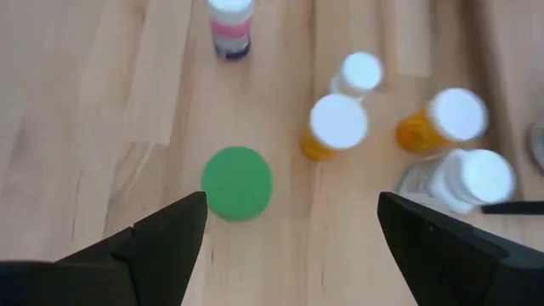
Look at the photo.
> Estimate how far from the lens the green cap at pixel (236, 174) is. Reply in plain English.
It's 16.7 centimeters away.
> Can you estimate how wide the green cap at pixel (236, 174) actually is? Reply in plain English.
Something like 4.2 centimeters.
> Straight-line distance, the small white bottle at pixel (358, 77) to the green cap at pixel (236, 174)? Reply in plain English.
I'd say 13.1 centimeters.
> Need depth of the small white bottle at pixel (358, 77) from the camera. Reply in plain English.
I'd estimate 22.3 centimeters.
